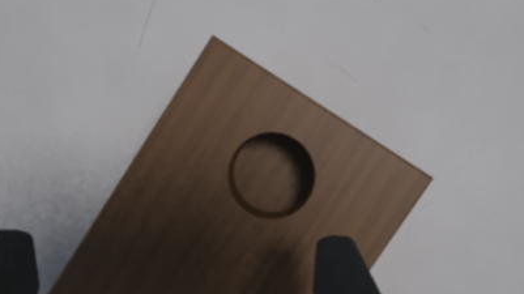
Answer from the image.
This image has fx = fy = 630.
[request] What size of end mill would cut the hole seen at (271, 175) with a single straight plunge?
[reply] Around 0.6 inches.
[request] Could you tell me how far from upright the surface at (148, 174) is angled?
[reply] Around 90°.
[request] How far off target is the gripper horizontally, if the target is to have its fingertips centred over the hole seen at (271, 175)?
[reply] Around 0.7 inches.
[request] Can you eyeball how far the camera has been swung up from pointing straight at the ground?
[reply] Around 2°.
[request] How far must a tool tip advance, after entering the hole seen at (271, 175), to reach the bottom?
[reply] Around 0.5 inches.
